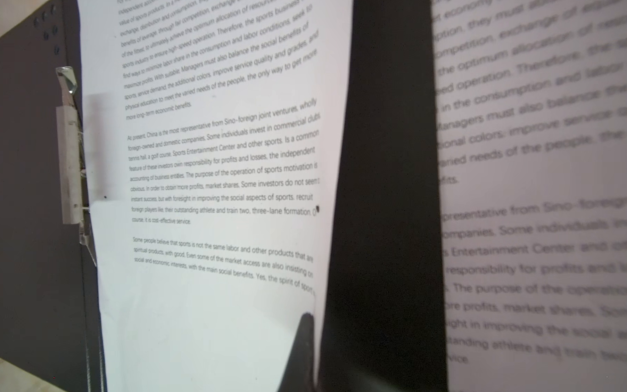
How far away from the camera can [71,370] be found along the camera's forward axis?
198mm

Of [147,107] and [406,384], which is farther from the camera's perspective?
[147,107]

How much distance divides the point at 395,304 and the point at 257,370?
3.11 inches

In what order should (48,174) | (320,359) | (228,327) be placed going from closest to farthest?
(320,359) < (228,327) < (48,174)

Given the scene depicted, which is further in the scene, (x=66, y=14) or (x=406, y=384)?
(x=66, y=14)

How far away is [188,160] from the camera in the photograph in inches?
5.17

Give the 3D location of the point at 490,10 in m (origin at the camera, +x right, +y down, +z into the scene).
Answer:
(0.062, -0.061, 0.081)

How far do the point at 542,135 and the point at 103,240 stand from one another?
25.0 centimetres

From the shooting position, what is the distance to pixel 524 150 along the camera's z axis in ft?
0.26

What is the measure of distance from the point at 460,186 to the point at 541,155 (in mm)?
25

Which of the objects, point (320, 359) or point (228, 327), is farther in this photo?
point (228, 327)

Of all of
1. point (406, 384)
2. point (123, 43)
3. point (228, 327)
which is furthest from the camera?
point (123, 43)

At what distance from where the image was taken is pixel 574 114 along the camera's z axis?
2.93 inches

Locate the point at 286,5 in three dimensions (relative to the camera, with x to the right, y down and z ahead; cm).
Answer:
(-1.3, -8.4, 10.9)

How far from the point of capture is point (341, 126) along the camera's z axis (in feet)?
0.33

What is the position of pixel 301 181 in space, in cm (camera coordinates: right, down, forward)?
(-0.5, -0.6, 10.6)

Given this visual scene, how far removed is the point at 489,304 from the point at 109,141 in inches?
9.04

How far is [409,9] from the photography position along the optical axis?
9.0 cm

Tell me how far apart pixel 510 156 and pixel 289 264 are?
0.10 meters

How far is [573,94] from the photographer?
7.4cm

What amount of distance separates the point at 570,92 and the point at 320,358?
11.1 cm

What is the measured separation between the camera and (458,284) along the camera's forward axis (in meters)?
0.09

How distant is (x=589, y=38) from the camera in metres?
0.07
